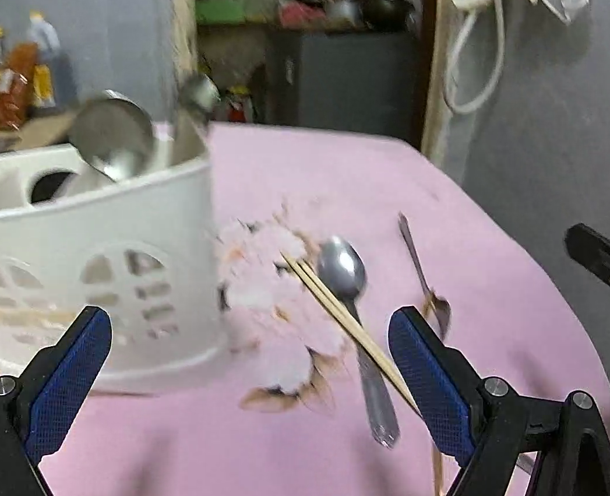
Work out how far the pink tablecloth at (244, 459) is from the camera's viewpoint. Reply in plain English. It's roughly 16 cm from the lens.
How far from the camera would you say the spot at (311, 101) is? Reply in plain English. Close to 119 cm.
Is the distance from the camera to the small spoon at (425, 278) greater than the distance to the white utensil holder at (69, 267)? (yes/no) yes
